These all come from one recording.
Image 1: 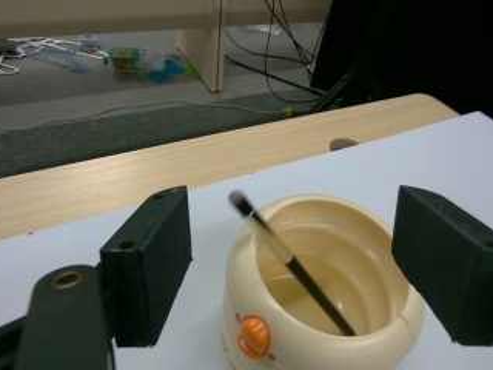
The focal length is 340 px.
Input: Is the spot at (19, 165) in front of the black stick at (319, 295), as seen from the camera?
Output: No
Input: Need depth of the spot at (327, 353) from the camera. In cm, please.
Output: 13.4
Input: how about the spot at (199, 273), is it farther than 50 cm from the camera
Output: No
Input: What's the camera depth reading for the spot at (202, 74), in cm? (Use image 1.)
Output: 174.1
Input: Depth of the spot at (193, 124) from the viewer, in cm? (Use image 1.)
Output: 151.0
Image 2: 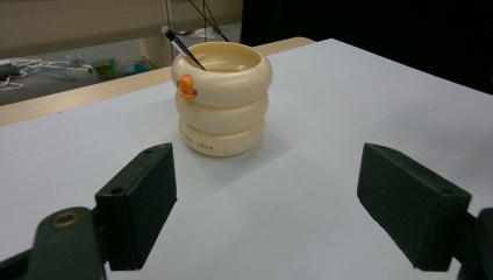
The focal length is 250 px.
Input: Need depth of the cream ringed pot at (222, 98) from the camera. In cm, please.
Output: 22.7
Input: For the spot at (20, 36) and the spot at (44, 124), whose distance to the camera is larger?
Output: spot at (20, 36)
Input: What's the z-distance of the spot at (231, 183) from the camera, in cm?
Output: 25.4
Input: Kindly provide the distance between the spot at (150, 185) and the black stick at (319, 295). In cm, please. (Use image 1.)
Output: 22.9
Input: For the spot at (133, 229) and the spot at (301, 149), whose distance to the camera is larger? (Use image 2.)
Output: spot at (301, 149)
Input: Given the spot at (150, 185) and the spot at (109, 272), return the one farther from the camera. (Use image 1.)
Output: spot at (150, 185)
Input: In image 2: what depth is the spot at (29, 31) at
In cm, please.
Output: 115.8
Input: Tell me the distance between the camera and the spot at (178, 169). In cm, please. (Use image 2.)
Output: 26.3
